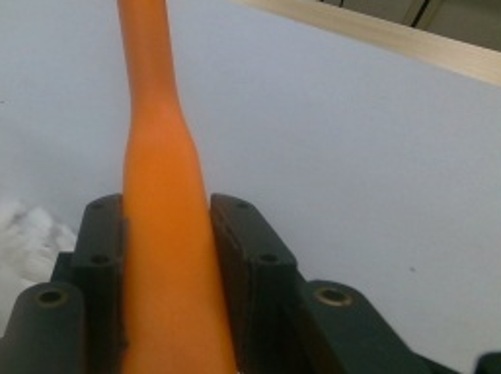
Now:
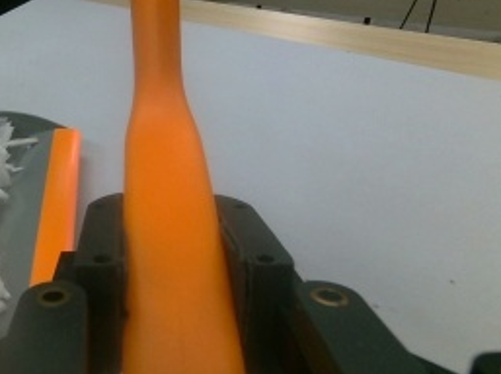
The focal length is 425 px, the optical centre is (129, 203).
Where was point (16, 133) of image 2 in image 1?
moved
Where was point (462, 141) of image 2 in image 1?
[409, 120]
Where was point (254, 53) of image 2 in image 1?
[196, 10]
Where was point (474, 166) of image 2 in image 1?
[421, 146]
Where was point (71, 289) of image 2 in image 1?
on the gripper
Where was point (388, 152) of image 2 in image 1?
[340, 127]
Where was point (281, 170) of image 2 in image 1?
[232, 140]
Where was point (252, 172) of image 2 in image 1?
[200, 141]
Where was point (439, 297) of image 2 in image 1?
[402, 285]
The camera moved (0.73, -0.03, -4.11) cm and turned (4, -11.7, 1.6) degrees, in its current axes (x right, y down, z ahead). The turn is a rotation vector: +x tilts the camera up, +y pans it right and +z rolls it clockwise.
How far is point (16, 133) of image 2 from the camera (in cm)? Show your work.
In image 1: it moved, so can't triangulate
Depth ≈ 28.0 cm
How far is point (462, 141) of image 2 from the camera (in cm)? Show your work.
In image 1: (409, 120)
Lens distortion: small
With the camera's turn undone = (409, 120) rotated by (-4, 11.7, -1.6) degrees = (547, 128)
Parallax in x = 547 − 462 = 85 px
Pixels from centre = 547 − 129 = 418 px
Depth = (focal length × move right − pixels from centre × move ahead) / parallax = (425 × 0.73 − 418 × (-4.11)) / 85 = (310.25 − (-1717.98)) / 85 = 2028.23 / 85 = 23.9 cm
